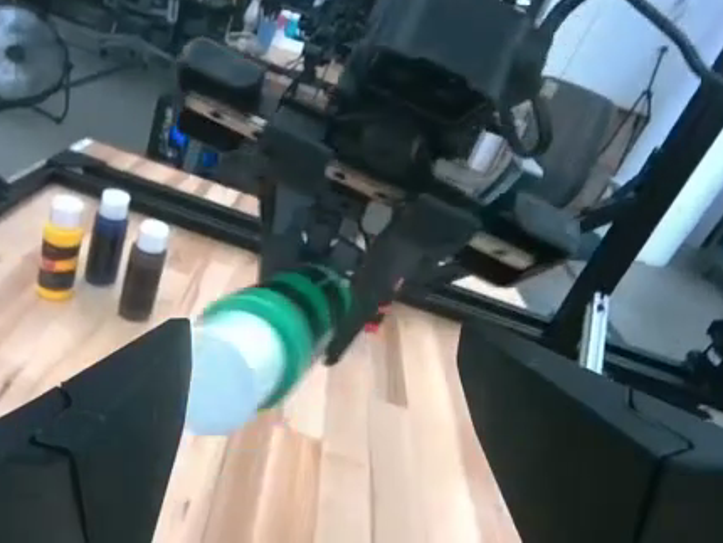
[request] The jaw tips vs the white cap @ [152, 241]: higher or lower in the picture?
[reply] lower
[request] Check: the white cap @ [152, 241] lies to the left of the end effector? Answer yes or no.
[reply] yes
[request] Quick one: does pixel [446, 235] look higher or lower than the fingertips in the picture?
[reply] higher
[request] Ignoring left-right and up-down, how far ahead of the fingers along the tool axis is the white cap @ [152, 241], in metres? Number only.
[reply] 0.379
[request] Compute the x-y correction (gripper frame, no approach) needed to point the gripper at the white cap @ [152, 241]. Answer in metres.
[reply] left by 0.137, then down by 0.113
